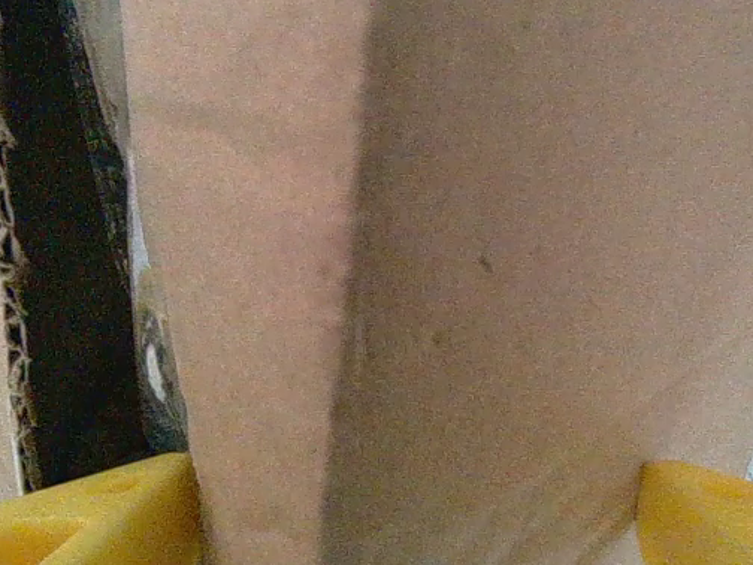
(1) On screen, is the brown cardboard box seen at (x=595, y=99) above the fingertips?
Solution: Yes.
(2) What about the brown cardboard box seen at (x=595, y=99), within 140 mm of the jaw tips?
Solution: Yes.
